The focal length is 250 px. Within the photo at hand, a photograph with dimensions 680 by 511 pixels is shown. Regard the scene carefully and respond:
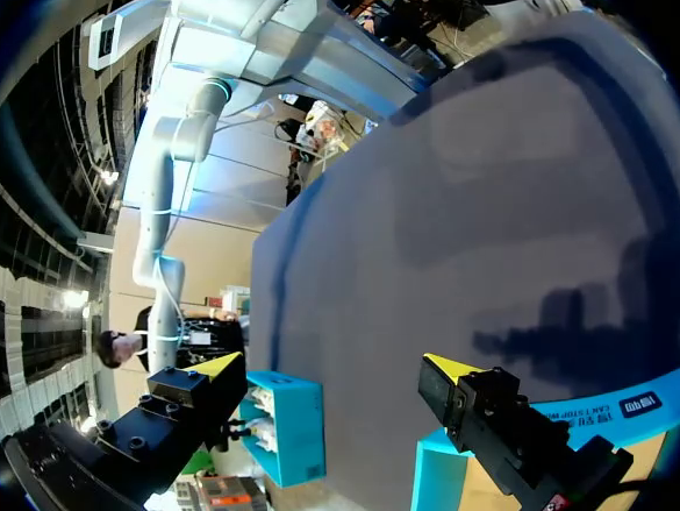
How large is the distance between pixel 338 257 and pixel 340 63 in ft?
2.117

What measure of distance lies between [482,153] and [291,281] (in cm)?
68.6

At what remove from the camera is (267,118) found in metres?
2.676

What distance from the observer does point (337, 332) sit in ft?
1.895

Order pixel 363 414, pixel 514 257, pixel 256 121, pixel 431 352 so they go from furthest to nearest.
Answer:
pixel 256 121 > pixel 363 414 > pixel 431 352 > pixel 514 257

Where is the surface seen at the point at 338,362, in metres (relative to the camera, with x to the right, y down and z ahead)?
(-0.002, 0.256, 0.550)

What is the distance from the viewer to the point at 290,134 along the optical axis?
269.1 cm

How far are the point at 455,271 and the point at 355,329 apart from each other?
262mm

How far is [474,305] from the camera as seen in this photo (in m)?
0.325

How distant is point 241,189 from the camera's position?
2421 millimetres

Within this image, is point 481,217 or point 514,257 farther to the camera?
point 481,217

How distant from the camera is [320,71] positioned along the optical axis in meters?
0.646

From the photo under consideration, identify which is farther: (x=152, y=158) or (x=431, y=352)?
(x=152, y=158)

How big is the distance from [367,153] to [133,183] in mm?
2091

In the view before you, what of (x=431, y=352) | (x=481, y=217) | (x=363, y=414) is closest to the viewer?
(x=481, y=217)

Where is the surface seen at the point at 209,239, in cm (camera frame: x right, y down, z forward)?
(-124.7, -16.6, 212.5)

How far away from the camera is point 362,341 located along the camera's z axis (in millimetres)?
503

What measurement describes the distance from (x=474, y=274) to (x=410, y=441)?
1.048 feet

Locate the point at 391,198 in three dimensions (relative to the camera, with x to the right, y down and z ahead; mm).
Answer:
(110, -122, 510)

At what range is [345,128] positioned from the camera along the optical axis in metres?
2.224

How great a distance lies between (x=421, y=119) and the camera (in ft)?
1.527

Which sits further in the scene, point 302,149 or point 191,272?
point 302,149

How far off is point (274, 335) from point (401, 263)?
0.617 metres
